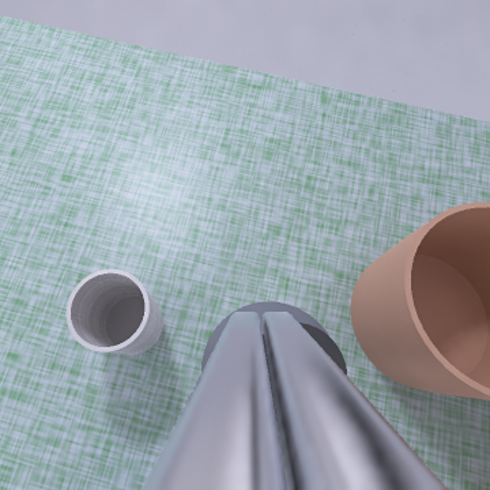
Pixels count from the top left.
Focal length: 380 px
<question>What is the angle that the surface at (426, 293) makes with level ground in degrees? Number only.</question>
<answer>0</answer>
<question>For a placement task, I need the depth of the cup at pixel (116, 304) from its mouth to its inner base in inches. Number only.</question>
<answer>2.9</answer>
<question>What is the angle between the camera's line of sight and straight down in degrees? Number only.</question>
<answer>19</answer>
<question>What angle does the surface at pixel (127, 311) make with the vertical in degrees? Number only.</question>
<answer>90</answer>
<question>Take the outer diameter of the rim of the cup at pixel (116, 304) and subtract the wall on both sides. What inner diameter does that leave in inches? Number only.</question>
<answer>1.7</answer>
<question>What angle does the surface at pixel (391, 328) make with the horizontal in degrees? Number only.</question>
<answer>90</answer>
